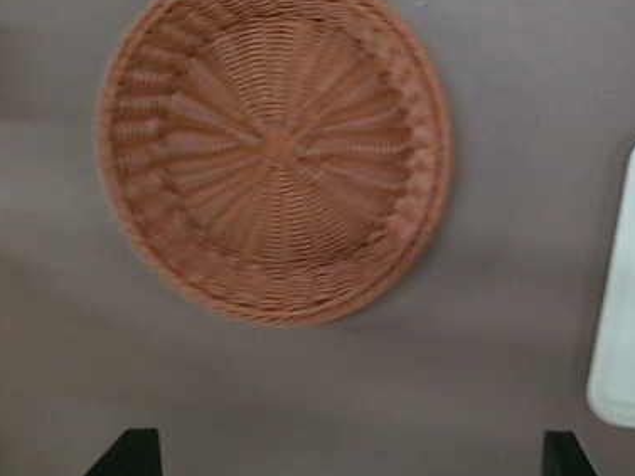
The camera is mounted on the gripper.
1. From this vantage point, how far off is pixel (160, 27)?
538 millimetres
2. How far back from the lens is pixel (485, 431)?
594 millimetres
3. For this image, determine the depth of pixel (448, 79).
538 millimetres
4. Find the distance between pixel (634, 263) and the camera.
530 millimetres
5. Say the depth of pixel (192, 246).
595 millimetres
